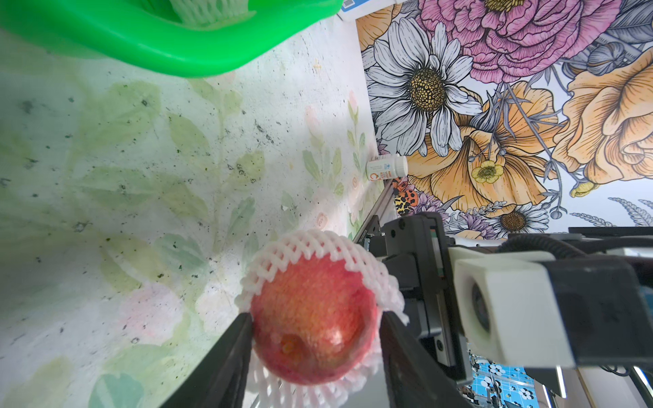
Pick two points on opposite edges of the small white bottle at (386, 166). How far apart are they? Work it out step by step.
Actual size ~ 8.5 cm
Edge pixels: (366, 169), (407, 164)
Size in pixels = sqrt((407 - 366)**2 + (169 - 164)**2) = 41 px
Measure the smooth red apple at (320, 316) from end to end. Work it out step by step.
Actual size ~ 4.9 cm
Edge pixels: (259, 356), (366, 287)
Size in pixels = sqrt((366 - 259)**2 + (356 - 287)**2) = 127 px
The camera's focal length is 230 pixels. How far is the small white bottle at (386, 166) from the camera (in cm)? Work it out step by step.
Distance from the camera = focal length * actual size / size in pixels = 230 * 8.5 / 41 = 47.7 cm
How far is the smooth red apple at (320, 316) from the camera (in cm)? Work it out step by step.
Distance from the camera = focal length * actual size / size in pixels = 230 * 4.9 / 127 = 8.9 cm
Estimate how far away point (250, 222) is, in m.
0.221
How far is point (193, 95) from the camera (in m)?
0.181
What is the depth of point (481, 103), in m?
0.545
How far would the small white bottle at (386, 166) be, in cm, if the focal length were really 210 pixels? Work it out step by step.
Distance from the camera = focal length * actual size / size in pixels = 210 * 8.5 / 41 = 43.5 cm
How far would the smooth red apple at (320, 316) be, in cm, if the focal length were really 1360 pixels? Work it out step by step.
Distance from the camera = focal length * actual size / size in pixels = 1360 * 4.9 / 127 = 52.5 cm
